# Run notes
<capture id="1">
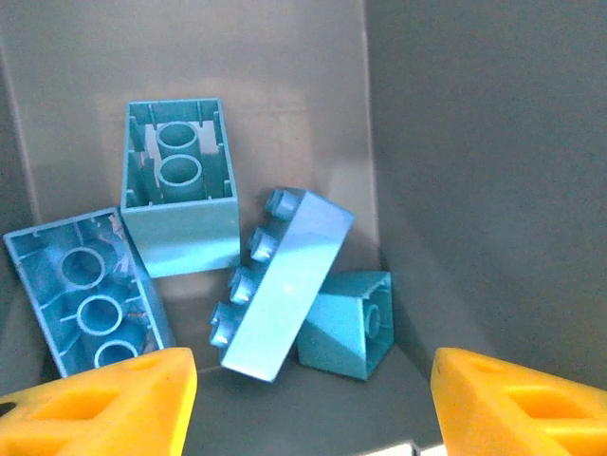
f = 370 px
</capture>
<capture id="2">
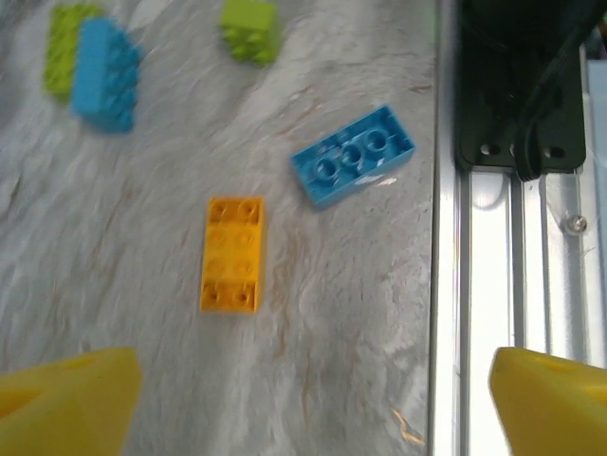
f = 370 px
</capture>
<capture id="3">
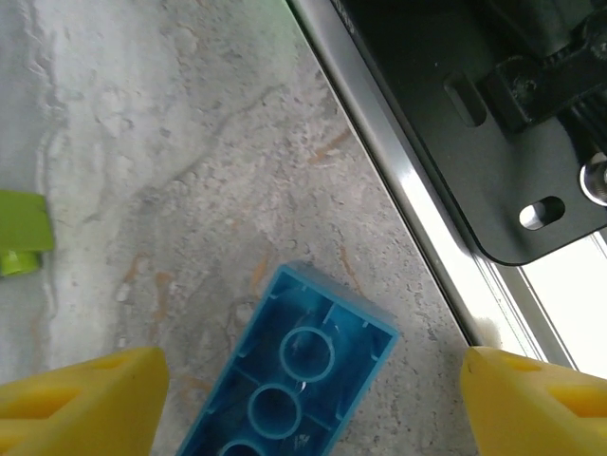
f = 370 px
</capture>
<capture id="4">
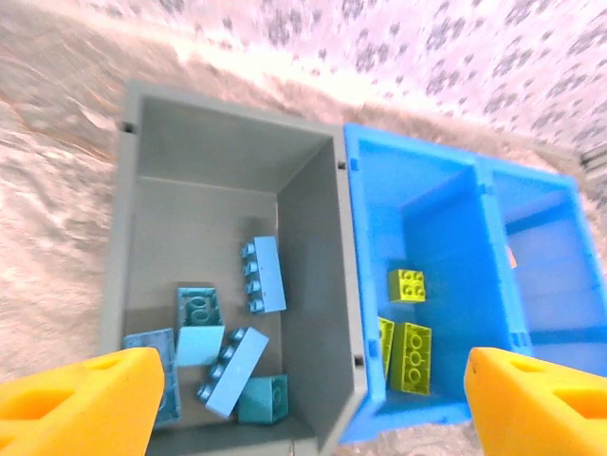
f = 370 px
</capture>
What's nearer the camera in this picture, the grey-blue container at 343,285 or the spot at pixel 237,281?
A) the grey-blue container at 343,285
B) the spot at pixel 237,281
A
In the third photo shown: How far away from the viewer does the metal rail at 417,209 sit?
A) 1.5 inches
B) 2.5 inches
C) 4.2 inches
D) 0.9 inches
C
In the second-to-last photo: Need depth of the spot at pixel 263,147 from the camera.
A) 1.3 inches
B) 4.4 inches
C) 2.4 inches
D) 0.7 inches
B
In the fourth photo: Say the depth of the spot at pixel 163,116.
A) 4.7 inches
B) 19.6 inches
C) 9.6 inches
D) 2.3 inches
C
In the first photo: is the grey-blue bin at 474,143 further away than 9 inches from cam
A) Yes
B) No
B
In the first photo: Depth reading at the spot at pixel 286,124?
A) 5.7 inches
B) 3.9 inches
A
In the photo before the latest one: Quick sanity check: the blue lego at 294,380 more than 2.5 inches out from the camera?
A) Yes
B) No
A
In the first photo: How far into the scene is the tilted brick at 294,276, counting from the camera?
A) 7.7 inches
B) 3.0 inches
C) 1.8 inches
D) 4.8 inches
D
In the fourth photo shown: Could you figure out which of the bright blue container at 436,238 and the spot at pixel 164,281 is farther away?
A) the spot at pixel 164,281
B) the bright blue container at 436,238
B
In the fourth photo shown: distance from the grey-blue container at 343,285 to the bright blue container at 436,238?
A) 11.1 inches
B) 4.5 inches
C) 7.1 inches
C
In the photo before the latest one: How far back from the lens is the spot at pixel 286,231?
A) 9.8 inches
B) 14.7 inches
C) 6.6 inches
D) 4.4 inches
D
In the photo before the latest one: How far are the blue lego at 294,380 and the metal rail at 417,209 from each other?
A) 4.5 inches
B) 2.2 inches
B
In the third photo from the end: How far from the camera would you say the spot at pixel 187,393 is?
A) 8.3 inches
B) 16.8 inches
A
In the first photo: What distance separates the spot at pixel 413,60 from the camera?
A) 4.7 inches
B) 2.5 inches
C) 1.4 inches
A
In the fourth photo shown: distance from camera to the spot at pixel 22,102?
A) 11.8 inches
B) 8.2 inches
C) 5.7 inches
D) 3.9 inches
A
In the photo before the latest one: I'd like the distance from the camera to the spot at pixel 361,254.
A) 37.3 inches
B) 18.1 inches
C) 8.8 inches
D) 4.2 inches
D
